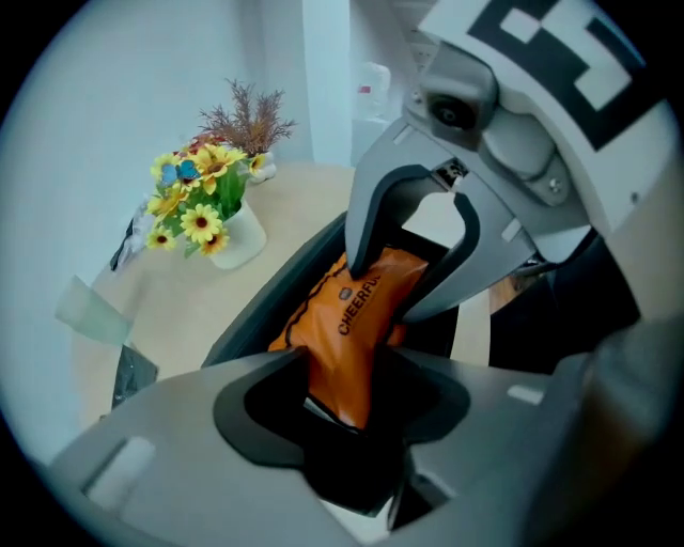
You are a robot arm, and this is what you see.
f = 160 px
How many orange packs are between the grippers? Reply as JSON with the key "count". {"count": 1}
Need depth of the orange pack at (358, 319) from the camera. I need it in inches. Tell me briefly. Somewhere near 4.1 inches.
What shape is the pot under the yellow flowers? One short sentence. It's a rounded, roughly cylindrical pot.
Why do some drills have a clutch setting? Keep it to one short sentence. It limits the torque so screws aren't overdriven or stripped.
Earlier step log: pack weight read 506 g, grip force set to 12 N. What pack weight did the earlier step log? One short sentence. The logged pack weight was 506 g.
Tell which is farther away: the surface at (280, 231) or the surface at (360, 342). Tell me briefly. It would be the surface at (280, 231).
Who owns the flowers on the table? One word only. Unknown
